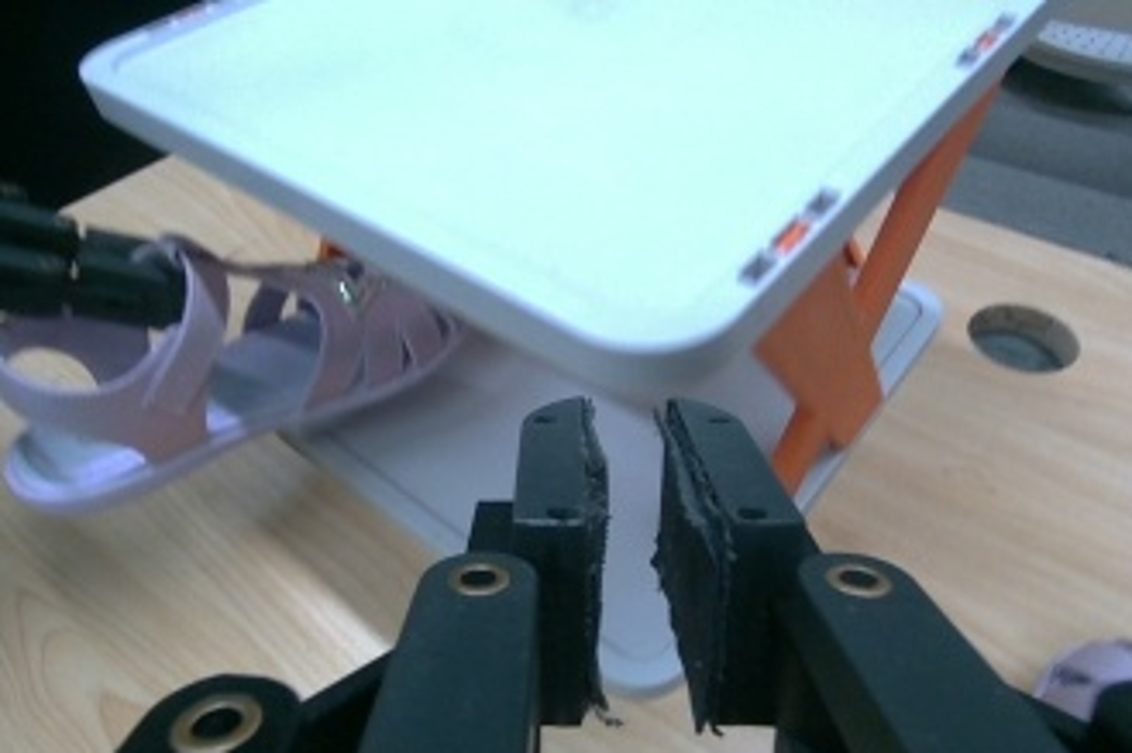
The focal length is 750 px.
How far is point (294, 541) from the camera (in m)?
0.318
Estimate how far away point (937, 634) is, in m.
0.061
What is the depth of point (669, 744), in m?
0.252
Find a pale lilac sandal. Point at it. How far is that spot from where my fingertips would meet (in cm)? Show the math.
Where the fingertips would meet: pixel (622, 455), depth ≈ 11.2 cm
Pale lilac sandal: pixel (190, 393), depth ≈ 25.2 cm
Ahead = object depth − fingertip depth = 25.2 − 11.2 = 14.0 cm
Right of the fingertips ≈ -13.5 cm
Down from the fingertips ≈ -1.3 cm
Distance = √(ahead² + right² + down²) = √(14.0² + (-13.5)² + (-1.3)²) = 19.5 cm
